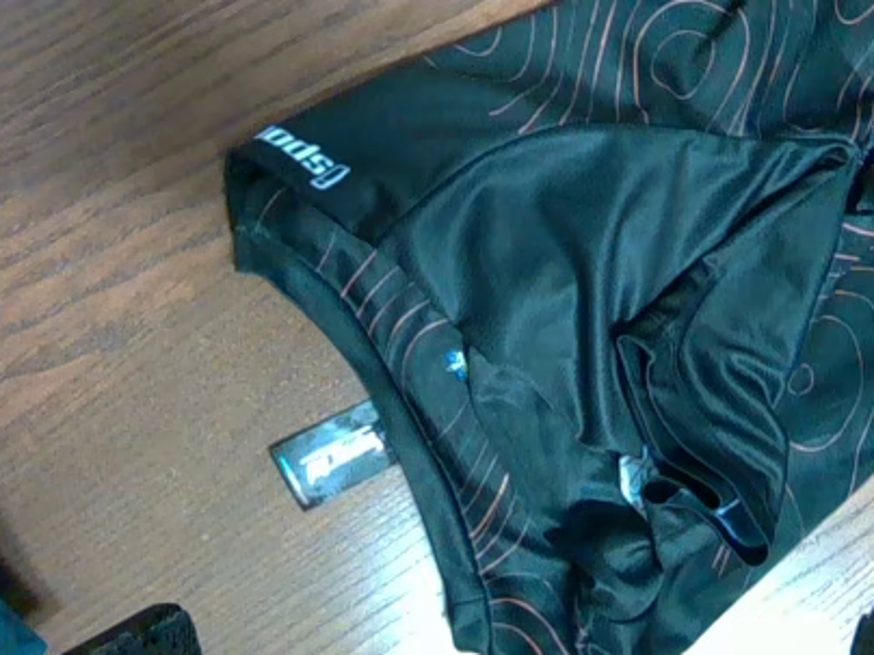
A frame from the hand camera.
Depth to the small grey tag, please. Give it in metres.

0.294m

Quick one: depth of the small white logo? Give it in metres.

0.275m

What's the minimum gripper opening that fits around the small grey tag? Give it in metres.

0.030m

